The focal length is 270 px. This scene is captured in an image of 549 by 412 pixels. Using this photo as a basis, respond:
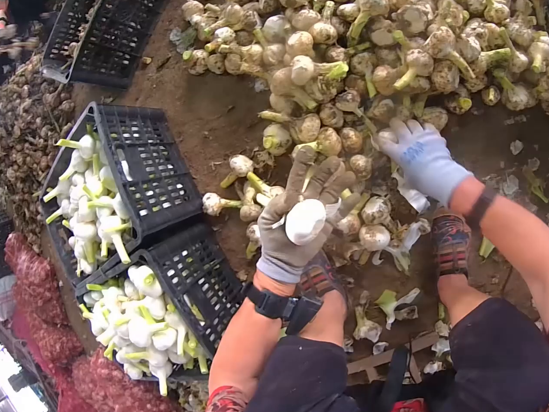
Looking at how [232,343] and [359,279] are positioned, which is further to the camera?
[359,279]

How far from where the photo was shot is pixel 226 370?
30.8 cm

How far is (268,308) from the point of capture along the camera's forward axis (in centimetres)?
34.3

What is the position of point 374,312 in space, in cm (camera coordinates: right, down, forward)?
(22.6, 25.0, 55.5)

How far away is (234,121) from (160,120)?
0.206m

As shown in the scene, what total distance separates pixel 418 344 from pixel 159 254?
62.0 centimetres

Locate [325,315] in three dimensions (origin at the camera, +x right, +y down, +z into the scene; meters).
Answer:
(0.085, 0.192, 0.433)

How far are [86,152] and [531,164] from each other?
3.073 feet

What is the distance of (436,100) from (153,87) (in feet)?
2.238

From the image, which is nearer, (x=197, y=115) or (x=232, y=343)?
(x=232, y=343)

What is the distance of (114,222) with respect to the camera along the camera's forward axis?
44.5 centimetres

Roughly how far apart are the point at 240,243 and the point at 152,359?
350mm

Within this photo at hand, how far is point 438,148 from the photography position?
1.103 ft

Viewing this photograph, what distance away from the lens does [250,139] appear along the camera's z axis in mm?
562

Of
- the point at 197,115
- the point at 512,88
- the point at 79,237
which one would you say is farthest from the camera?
the point at 197,115

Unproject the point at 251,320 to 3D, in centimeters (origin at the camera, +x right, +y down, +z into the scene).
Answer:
(-3.3, 15.3, 33.6)

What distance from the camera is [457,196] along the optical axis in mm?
301

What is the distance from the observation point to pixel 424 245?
0.486 metres

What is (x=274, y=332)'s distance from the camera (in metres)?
0.349

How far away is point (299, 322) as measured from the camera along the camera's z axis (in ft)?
1.163

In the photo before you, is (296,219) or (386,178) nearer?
(296,219)

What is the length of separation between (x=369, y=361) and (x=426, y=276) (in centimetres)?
26.8

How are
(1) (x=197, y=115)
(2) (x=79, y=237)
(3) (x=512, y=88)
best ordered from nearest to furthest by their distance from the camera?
(3) (x=512, y=88) < (2) (x=79, y=237) < (1) (x=197, y=115)
